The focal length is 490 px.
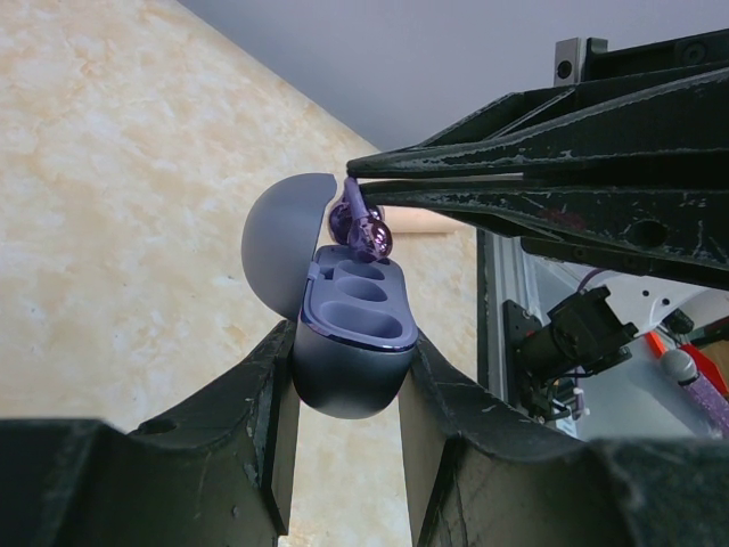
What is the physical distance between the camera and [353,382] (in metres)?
0.106

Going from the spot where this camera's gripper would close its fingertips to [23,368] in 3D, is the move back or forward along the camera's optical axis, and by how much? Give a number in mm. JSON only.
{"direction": "forward", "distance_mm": 153}

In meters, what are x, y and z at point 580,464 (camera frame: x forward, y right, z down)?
(0.041, 0.018, 0.016)

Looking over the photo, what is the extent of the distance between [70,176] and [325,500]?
33.7cm

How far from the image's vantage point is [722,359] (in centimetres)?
282.6

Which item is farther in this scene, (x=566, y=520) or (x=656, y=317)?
(x=656, y=317)

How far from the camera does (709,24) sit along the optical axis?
63.3 cm

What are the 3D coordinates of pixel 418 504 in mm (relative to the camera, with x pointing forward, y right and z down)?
(107, 12, 50)

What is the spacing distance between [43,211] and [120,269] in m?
0.072

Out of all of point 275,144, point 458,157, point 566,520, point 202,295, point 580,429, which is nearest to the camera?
point 566,520

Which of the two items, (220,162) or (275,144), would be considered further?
(275,144)

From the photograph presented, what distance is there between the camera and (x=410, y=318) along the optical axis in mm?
120

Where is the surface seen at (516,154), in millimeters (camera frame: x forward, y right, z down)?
(132, 40, -32)

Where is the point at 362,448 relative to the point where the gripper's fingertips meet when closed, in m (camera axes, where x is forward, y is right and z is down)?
(0.277, 0.003, 0.132)

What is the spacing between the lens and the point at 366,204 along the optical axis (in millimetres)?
143

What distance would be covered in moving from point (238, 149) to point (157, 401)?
31.1 centimetres

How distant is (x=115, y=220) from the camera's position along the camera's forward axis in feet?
1.321

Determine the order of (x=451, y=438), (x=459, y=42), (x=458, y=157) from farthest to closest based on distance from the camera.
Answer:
(x=459, y=42), (x=458, y=157), (x=451, y=438)

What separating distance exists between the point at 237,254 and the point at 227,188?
85 mm

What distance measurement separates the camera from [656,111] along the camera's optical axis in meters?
0.121

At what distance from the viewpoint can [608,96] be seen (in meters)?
0.151

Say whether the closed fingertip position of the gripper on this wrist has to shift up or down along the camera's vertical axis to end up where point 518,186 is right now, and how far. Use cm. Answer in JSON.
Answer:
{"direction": "up", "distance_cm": 4.3}

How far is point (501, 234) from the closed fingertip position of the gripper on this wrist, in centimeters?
7.7

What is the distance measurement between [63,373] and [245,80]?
0.460 meters

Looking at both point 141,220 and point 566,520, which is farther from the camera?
point 141,220

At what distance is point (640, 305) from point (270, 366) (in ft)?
1.682

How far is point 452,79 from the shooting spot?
2.398ft
